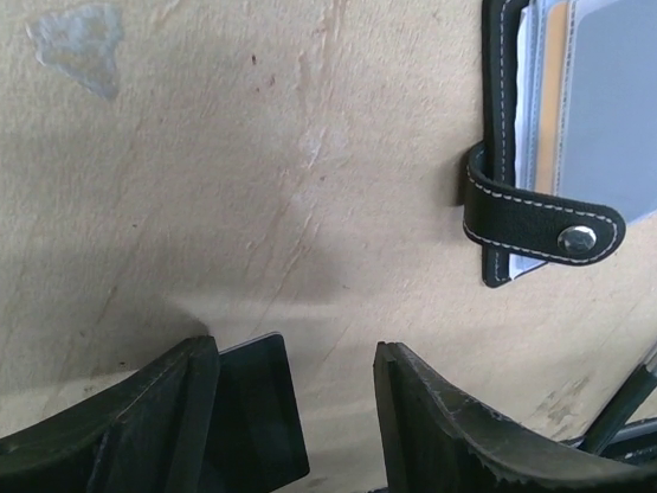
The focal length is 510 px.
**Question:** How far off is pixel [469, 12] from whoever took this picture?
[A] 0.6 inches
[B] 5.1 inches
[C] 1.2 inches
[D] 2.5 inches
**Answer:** B

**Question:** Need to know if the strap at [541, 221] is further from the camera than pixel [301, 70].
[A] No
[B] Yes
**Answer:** B

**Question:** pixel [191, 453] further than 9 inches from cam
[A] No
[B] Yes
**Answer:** A

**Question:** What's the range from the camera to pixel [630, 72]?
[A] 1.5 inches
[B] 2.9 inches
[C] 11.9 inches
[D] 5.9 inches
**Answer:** D

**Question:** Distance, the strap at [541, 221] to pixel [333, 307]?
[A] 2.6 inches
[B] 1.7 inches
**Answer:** A

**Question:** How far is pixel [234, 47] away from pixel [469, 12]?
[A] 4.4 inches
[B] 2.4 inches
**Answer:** B

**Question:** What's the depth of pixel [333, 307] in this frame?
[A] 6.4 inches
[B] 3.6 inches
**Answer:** A

